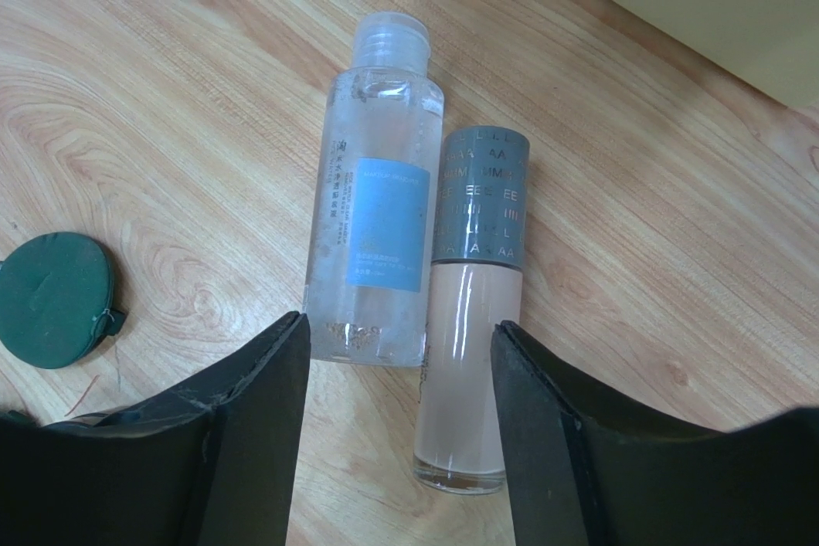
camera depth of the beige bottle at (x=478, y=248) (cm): 15.8
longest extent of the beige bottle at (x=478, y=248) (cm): 11.6
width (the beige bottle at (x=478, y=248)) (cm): 3.0
